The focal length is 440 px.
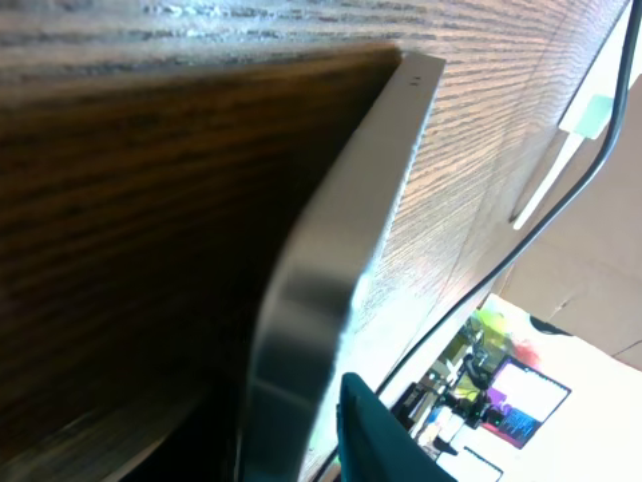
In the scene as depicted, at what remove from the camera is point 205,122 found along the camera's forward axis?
0.05m

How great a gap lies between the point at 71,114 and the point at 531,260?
2.795 feet

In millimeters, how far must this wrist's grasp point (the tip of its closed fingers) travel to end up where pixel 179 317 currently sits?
38

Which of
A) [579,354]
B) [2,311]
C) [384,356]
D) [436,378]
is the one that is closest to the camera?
[2,311]

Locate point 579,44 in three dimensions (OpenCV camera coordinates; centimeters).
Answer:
(12.9, -9.8, 22.5)

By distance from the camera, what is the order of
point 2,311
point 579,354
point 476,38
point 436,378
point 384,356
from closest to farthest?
point 2,311
point 476,38
point 384,356
point 436,378
point 579,354

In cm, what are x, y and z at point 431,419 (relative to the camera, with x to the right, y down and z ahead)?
(52.1, 85.0, 210.0)

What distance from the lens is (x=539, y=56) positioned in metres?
0.17

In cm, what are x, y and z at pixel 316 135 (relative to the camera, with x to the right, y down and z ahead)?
(-0.1, -1.7, 7.3)

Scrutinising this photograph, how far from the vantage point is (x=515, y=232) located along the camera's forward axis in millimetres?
493

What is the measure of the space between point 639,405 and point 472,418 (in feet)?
2.61

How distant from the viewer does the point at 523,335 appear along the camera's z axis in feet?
7.57

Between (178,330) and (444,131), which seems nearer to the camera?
(178,330)

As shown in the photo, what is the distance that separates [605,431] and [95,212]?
2.74 meters

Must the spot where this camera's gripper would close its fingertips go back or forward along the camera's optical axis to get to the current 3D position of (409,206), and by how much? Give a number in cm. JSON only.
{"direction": "forward", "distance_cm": 4.0}

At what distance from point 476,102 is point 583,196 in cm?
68.3

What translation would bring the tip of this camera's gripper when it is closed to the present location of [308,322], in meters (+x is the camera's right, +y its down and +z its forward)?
(0.007, -0.024, -0.039)

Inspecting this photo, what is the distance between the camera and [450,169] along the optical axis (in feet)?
0.49

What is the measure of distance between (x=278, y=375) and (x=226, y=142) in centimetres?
3.2

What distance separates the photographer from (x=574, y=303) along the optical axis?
0.77m

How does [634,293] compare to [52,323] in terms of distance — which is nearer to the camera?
[52,323]

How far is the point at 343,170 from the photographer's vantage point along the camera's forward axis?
65 mm

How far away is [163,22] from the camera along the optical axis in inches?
1.60

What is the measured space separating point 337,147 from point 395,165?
1.7 centimetres

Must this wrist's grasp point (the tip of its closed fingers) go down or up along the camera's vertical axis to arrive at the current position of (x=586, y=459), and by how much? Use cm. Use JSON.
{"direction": "down", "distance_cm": 107.6}

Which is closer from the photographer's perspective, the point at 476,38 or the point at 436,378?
the point at 476,38

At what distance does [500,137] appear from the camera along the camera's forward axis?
0.19 meters
